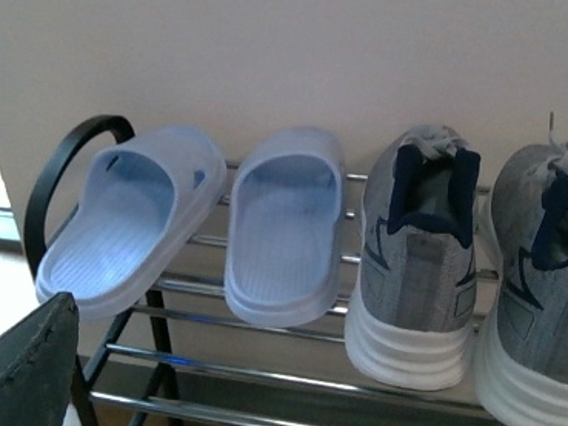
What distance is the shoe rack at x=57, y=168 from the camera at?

About 49.6 cm

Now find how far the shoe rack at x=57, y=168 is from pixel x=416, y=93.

About 32.8 cm

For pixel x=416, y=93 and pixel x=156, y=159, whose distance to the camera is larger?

Pixel x=416, y=93

